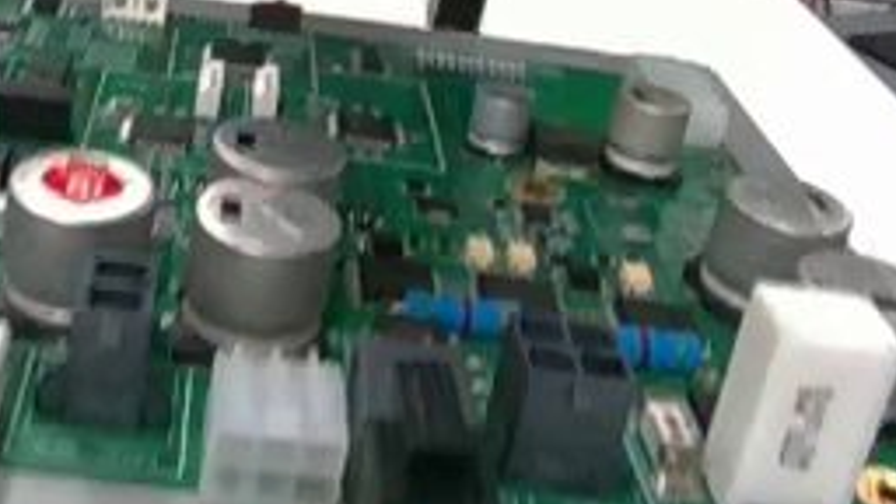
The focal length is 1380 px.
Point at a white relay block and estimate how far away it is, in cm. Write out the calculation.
Pixel: (799, 411)
Edges: (722, 387), (876, 435)
Size in pixels = √((876 - 722)² + (435 - 387)²) = 161 px
Physical size ≈ 1.6 cm
Depth = focal length · physical size / size in pixels = 1380 · 1.6 / 161 = 13.7 cm
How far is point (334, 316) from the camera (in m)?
0.178
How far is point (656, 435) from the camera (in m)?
0.155
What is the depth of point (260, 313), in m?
0.163
